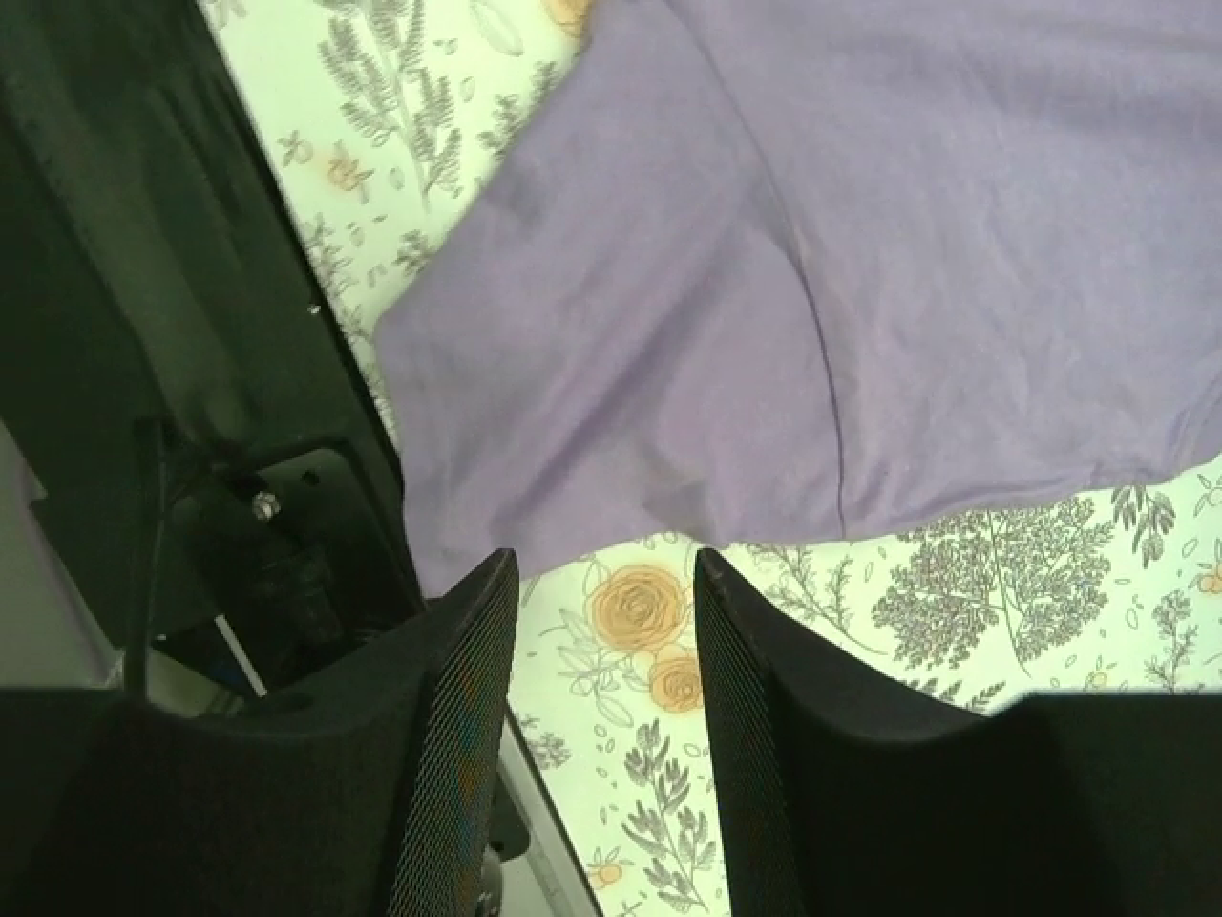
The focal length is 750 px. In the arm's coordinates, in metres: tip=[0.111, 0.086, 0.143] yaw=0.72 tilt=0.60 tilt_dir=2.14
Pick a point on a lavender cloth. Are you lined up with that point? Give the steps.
Lavender cloth: pixel (816, 268)
Spot straight below the gripper: (571, 419)
Offset right in the image ≈ 0.089 m
Offset up in the image ≈ 0.055 m
Image right, in the arm's axes = (cos(yaw), sin(yaw)) = (cos(0.72), sin(0.72)) = (0.752, 0.659)
Image up, in the arm's axes = (-sin(yaw), cos(yaw)) = (-0.659, 0.752)
Move = offset right * image right + offset up * image up = 0.089 * (0.752, 0.659) + 0.055 * (-0.659, 0.752) = (0.031, 0.100) m
New position = tip + move = (0.111, 0.086) + (0.031, 0.100) = (0.142, 0.186) m
Length of the move = sqrt(0.031^2 + 0.100^2) = 0.105 m
Lined up (within 0.02 m)? 0.105 >= 0.02, so no
